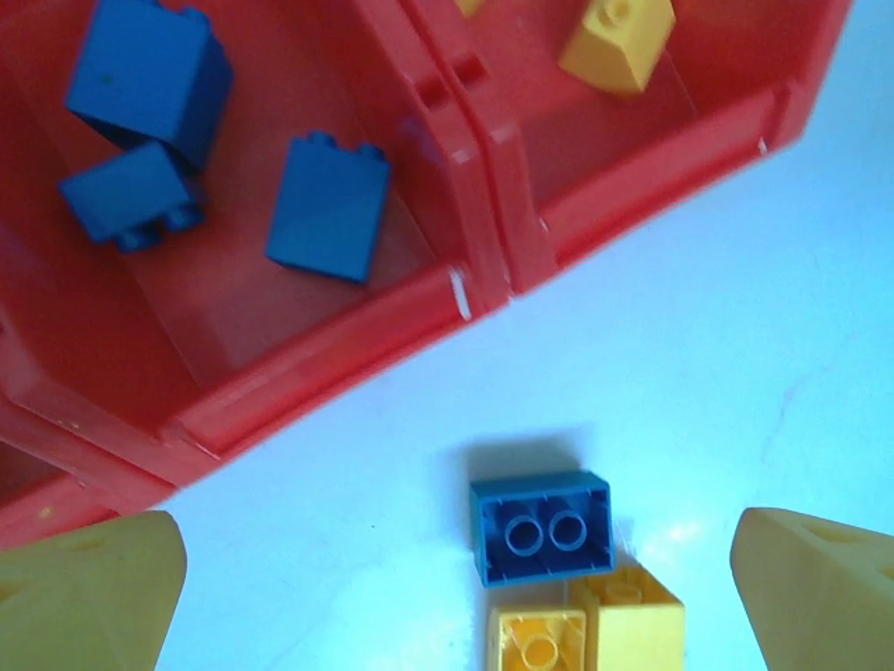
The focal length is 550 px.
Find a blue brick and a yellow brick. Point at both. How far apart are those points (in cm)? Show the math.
Blue brick: at (324, 231), depth ≈ 16.9 cm
Yellow brick: at (634, 618), depth ≈ 18.6 cm
Gap across the image ≈ 16.4 cm
Depth gap = 18.6 - 16.9 = 1.7 cm
Distance = sqrt(gap across the image^2 + depth gap^2) = sqrt(16.4^2 + 1.7^2) = 16.5 cm
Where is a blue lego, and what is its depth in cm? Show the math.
Position in the image: (541, 527)
Edges: (473, 535), (609, 520)
Size in the image = sqrt((609 - 473)^2 + (535 - 520)^2) = 137 px
True size ≈ 4.8 cm
Distance from the camera = focal length * true size / size in the image = 550 * 4.8 / 137 = 19.3 cm
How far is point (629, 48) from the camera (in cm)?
18.6
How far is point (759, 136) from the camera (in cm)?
18.6
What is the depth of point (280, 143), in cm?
19.7
